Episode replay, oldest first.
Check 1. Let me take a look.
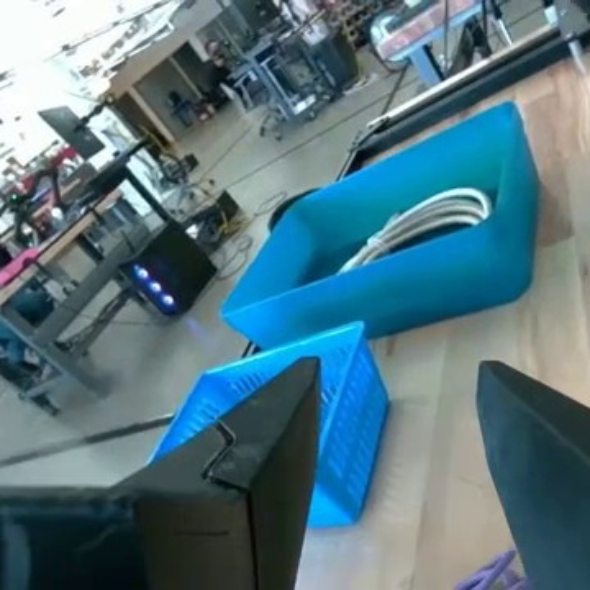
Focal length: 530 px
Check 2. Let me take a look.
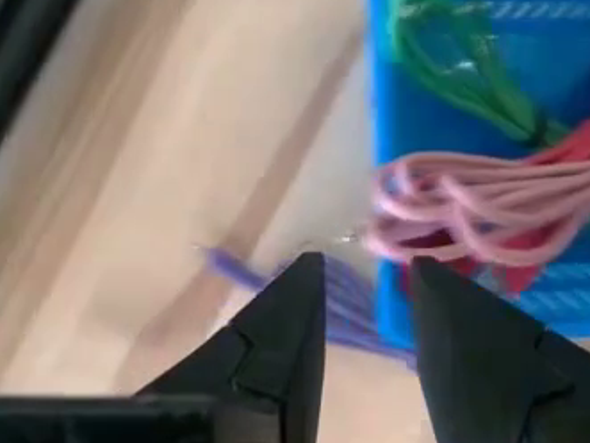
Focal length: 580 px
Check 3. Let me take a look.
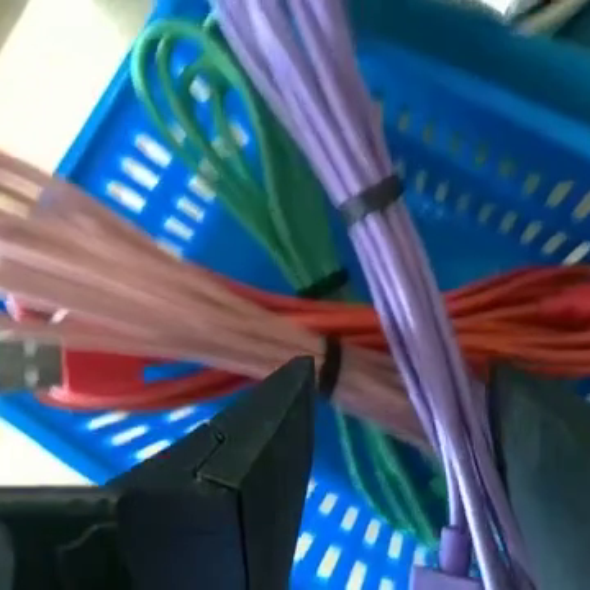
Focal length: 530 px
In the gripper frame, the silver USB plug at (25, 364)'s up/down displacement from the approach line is 0.4cm up.
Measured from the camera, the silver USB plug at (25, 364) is 11.2cm away.
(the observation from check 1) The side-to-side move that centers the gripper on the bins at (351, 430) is 1.4cm to the left.
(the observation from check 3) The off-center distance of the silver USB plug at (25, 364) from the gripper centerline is 8.1cm to the left.
